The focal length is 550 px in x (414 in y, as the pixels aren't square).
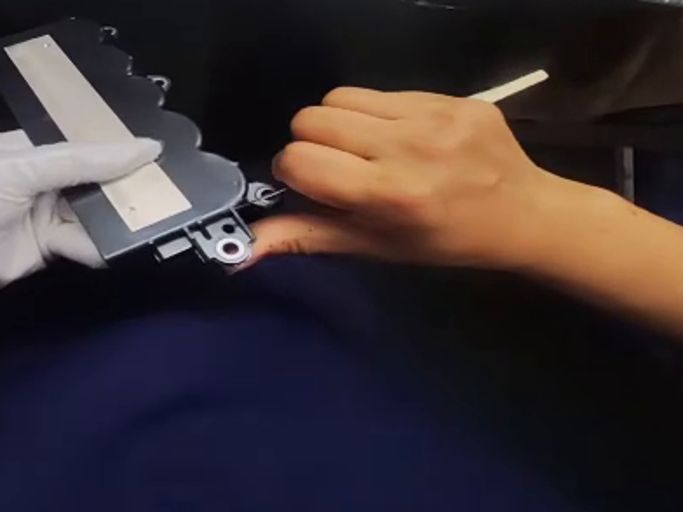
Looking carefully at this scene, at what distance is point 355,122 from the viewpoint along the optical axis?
20.1 cm

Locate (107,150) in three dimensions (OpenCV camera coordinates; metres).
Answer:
(-0.084, -0.046, 0.192)

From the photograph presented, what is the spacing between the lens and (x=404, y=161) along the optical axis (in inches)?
7.77

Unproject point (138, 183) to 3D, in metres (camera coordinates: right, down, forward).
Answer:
(-0.074, -0.032, 0.206)

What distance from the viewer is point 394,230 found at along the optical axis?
215 millimetres

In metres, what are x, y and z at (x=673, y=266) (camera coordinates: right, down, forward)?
(0.112, -0.002, 0.262)

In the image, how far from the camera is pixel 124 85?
22.2 centimetres

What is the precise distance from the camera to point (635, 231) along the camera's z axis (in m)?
0.255

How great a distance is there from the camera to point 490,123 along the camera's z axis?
216mm

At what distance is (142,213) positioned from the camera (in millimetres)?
201

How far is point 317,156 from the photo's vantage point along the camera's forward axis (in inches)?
7.74

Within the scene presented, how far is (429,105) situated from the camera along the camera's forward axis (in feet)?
0.673
